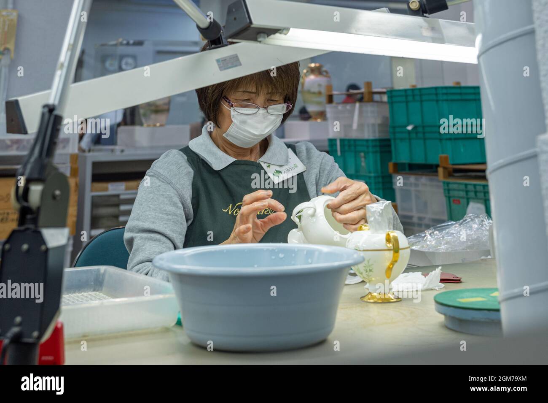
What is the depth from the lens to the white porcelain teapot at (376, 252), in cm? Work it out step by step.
Edge pixels: (366, 205), (394, 302)
Actual span across the view ≈ 18.2 cm
Span in the image = sqrt((394 - 366)^2 + (302 - 205)^2) = 101 px
Focal length ≈ 580 px
Depth = focal length * actual span / span in the image = 580 * 18.2 / 101 = 104.5 cm
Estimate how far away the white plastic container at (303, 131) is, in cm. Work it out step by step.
Edge pixels: (284, 130), (327, 130)
Actual span across the view ≈ 34.6 cm
Span in the image = 327 - 284 = 43 px
Depth = focal length * actual span / span in the image = 580 * 34.6 / 43 = 466.7 cm
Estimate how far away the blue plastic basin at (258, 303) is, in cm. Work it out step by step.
Edge pixels: (153, 261), (363, 259)
Actual span across the view ≈ 26.8 cm
Span in the image = sqrt((363 - 153)^2 + (261 - 259)^2) = 210 px
Depth = focal length * actual span / span in the image = 580 * 26.8 / 210 = 74.0 cm
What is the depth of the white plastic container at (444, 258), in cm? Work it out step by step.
Edge pixels: (410, 256), (491, 257)
Actual span across the view ≈ 22.5 cm
Span in the image = sqrt((491 - 410)^2 + (257 - 256)^2) = 81 px
Depth = focal length * actual span / span in the image = 580 * 22.5 / 81 = 161.1 cm
